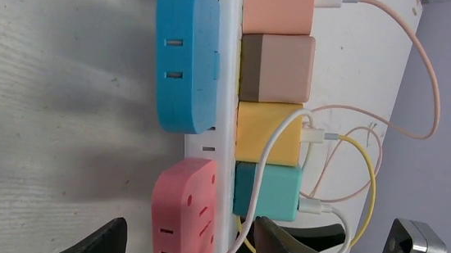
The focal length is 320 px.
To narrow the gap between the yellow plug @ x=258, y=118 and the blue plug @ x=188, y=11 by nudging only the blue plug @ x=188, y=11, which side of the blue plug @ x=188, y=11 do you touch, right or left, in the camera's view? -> left
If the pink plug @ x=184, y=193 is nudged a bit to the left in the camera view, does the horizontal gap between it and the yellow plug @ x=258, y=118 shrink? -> no
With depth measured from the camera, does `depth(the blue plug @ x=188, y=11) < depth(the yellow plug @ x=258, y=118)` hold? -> yes
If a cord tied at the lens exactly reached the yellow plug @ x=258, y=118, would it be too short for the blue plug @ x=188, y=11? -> no
